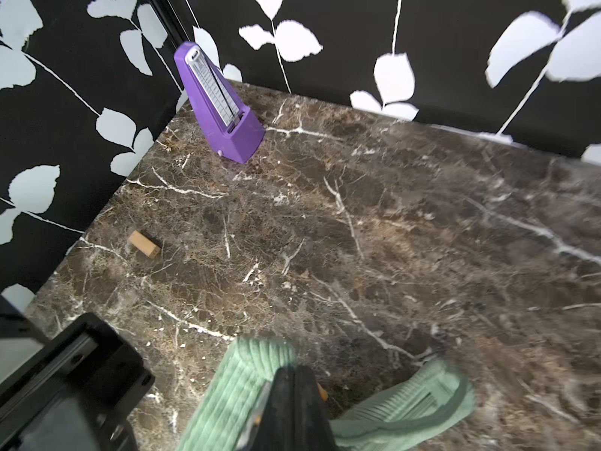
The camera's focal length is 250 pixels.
I want the depth gap: how far behind the point at (407,152) is the point at (112,185)? No need to be exact.
=> 143 mm
I want the depth gap: how far behind the point at (228,193) is the point at (263,89)? No need to be exact.
=> 101 mm
Which has the larger depth value, the point at (476,207) or the point at (296,82)?
=> The point at (296,82)
How far back from the lens is the point at (132,85)? No need to be exact.
=> 585 mm
